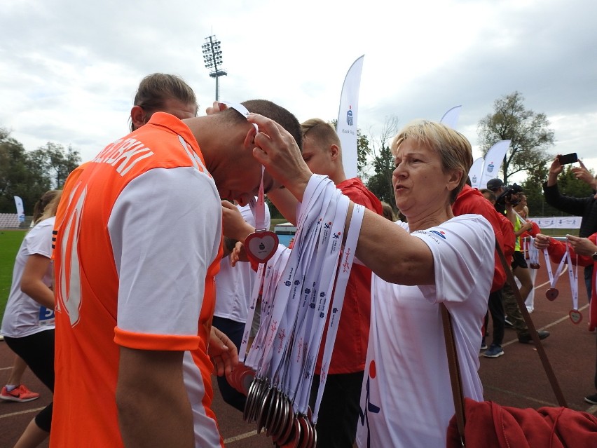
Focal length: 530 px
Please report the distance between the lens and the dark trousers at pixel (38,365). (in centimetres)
232.3
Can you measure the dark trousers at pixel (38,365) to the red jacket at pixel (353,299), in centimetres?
147.3
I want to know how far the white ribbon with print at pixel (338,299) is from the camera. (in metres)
1.268
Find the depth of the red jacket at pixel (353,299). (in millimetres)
1795
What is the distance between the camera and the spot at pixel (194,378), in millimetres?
1232
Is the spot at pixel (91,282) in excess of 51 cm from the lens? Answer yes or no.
Yes
